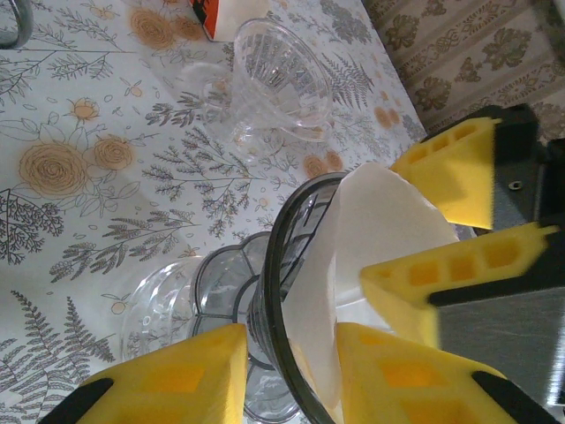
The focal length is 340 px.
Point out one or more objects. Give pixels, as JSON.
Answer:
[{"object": "clear glass dripper", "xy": [268, 300]}]

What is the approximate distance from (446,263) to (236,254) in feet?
0.351

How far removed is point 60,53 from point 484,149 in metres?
0.299

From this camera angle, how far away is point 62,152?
0.786ft

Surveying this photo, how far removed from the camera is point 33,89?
0.241 m

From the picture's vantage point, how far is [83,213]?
0.773ft

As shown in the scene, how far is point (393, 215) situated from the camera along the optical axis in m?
0.151

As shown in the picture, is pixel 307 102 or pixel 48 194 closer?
pixel 48 194

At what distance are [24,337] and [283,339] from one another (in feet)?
0.592

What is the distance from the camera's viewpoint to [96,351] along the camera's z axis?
21.4cm

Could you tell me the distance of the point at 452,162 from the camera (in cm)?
16.1

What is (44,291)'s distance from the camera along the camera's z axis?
0.208 metres

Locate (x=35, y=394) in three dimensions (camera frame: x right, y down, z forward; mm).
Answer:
(-140, 101, 190)

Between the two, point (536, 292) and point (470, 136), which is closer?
point (536, 292)

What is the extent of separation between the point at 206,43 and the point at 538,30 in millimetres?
532

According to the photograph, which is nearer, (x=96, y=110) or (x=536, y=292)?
(x=536, y=292)

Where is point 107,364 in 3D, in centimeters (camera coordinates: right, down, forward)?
(-11.3, 9.6, 21.5)

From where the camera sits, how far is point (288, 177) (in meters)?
0.373
